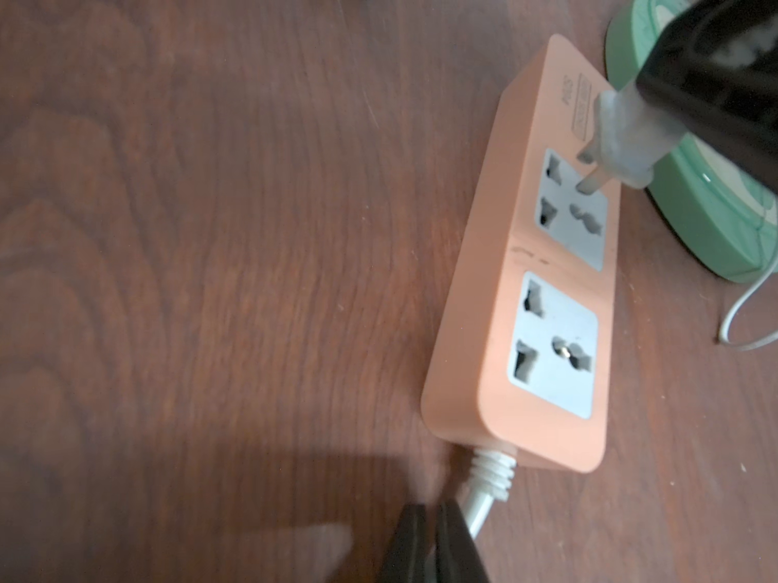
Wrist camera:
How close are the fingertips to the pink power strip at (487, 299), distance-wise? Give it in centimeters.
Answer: The pink power strip at (487, 299) is 5.6cm away.
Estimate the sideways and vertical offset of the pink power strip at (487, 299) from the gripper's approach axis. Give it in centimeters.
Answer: It's 1.4cm right and 4.8cm up in the gripper's frame.
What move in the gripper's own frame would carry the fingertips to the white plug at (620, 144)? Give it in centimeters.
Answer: About 5.3cm right, 8.4cm up and 4.7cm forward.
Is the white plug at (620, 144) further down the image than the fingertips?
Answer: No.
